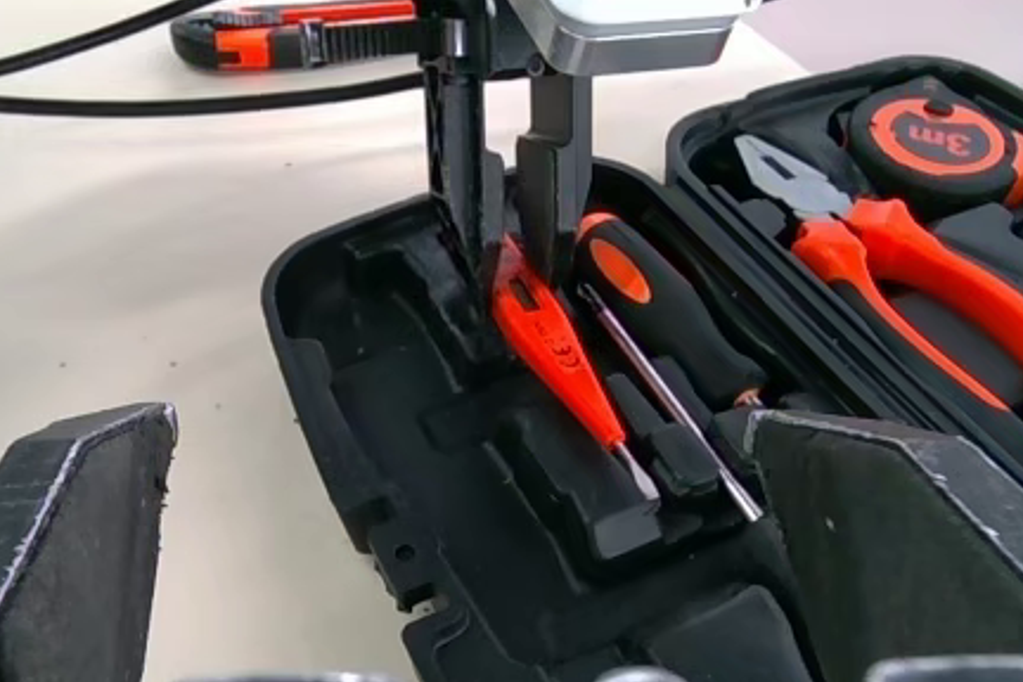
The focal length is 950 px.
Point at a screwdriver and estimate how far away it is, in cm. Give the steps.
Pixel: (619, 264)
Edges: (637, 340), (695, 290)
Apparent size = sqrt((695 - 637)^2 + (340 - 290)^2) = 77 px
Physical size ≈ 2.3 cm
Distance from the camera = focal length * physical size / apparent size = 950 * 2.3 / 77 = 28.4 cm
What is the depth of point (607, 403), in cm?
25.4
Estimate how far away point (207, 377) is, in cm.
30.1
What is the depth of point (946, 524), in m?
0.07
